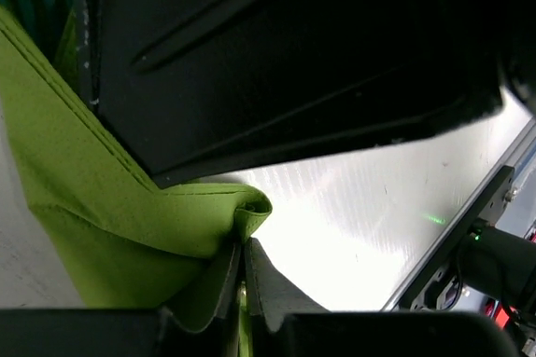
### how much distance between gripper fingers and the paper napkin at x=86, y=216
Roughly 3 in

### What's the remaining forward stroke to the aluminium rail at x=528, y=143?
Roughly 9 in

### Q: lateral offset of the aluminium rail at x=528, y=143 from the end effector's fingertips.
Right 13 in

